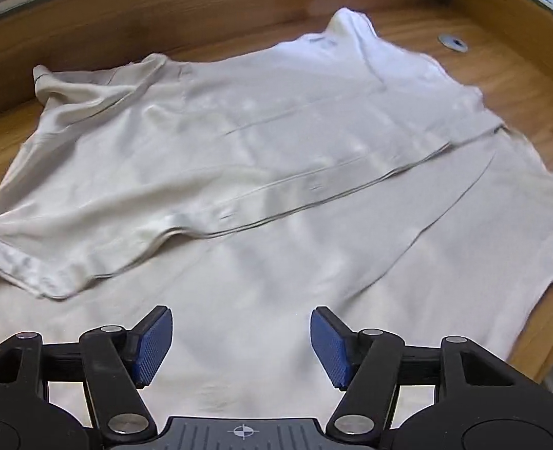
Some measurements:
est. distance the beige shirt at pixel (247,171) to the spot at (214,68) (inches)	7.0
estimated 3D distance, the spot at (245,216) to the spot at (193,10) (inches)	13.0
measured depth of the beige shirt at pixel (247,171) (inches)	14.3
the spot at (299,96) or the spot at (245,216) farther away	spot at (299,96)
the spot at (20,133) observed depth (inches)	15.2
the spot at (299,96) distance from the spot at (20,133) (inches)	13.6
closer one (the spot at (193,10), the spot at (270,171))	spot at (270,171)
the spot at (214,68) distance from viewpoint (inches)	17.8
